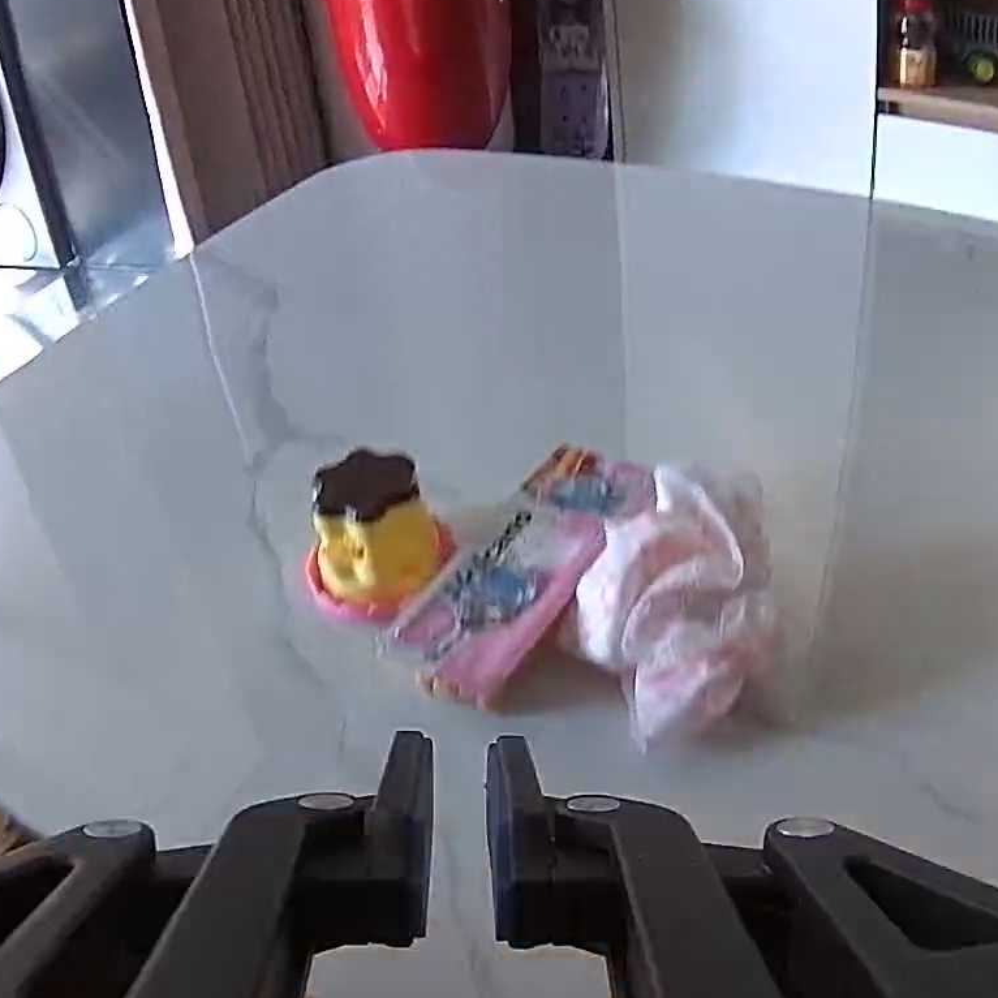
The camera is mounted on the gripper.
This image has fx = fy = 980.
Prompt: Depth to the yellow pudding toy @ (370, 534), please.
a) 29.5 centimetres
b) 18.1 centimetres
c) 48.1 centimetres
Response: a)

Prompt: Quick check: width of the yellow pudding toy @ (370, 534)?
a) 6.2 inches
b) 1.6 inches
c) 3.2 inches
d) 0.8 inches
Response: b)

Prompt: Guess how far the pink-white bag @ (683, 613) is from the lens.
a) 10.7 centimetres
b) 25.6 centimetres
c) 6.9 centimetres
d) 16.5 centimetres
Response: b)

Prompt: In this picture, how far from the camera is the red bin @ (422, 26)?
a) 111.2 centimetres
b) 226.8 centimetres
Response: a)

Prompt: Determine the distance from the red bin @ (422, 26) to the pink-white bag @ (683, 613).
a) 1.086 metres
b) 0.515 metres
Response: a)

